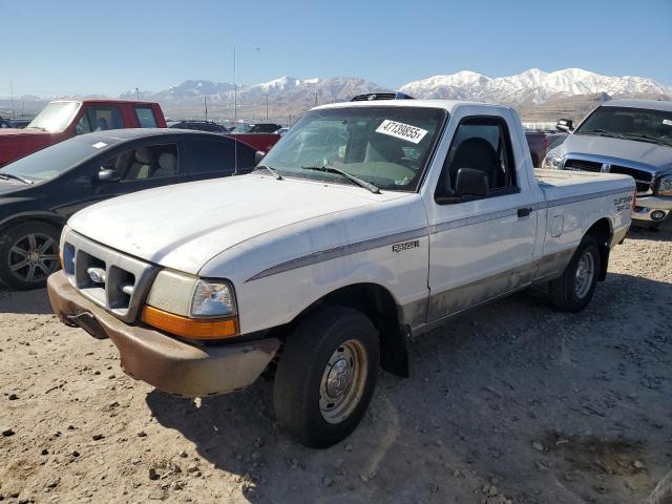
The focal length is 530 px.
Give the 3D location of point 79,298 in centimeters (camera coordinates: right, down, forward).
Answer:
(-145, 26, 299)

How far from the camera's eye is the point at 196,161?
6.43m

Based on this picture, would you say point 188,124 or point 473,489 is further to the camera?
point 188,124

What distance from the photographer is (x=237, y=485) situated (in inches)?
107

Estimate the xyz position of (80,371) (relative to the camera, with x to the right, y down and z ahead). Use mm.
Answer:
(-1837, 856, 3807)

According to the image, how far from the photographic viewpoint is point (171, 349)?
245 centimetres

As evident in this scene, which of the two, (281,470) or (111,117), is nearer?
(281,470)

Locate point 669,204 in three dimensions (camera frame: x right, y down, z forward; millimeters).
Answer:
(5166, -740, 8211)

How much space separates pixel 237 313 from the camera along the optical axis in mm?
2412

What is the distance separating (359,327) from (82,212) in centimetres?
191

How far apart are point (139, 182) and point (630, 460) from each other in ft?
17.2

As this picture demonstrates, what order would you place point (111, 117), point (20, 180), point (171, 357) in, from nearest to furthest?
point (171, 357) → point (20, 180) → point (111, 117)

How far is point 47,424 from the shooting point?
3.17 m

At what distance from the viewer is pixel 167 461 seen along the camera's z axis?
2.88 metres

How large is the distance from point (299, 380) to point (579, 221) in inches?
129

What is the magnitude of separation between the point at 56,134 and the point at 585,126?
30.8 ft

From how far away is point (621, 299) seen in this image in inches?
223

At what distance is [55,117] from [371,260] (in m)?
8.35

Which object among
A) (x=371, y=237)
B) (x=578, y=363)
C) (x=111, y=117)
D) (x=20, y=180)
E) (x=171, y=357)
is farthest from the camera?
(x=111, y=117)

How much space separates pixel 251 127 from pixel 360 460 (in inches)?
1024

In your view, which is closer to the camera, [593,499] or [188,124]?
[593,499]

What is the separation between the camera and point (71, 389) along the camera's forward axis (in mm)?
3570

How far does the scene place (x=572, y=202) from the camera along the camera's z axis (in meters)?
4.58
